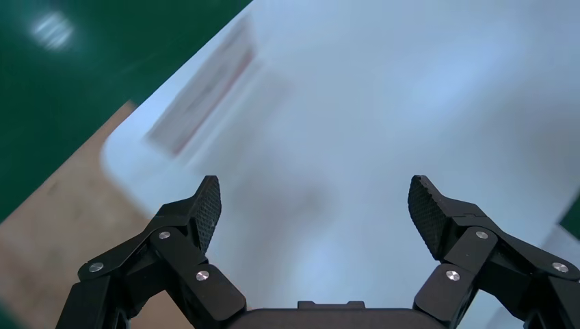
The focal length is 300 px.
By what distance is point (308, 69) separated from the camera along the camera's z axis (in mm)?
435

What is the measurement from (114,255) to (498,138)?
1.717 feet

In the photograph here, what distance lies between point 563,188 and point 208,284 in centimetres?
58.4

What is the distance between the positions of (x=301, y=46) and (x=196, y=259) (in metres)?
0.409

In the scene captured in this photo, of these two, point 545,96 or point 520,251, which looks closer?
point 520,251

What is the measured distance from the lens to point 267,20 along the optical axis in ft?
1.470

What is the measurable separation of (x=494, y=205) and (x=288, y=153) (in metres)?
0.317

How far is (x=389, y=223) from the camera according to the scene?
1.346ft

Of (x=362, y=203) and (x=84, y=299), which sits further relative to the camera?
(x=362, y=203)

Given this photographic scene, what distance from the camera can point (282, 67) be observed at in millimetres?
435

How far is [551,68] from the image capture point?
0.479 m

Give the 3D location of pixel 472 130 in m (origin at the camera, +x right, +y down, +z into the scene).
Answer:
(0.276, -0.057, 0.449)

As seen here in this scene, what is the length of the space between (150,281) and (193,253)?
20mm

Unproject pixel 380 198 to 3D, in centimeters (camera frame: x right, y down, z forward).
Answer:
(12.5, 4.2, 41.3)

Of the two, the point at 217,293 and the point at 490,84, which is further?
the point at 490,84

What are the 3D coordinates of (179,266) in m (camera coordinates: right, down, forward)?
(-0.034, 0.030, 0.090)

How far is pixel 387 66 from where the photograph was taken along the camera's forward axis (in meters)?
0.444

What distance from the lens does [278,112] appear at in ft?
1.384

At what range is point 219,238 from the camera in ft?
1.266

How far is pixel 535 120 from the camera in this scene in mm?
465

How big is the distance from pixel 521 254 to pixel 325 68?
0.382 m
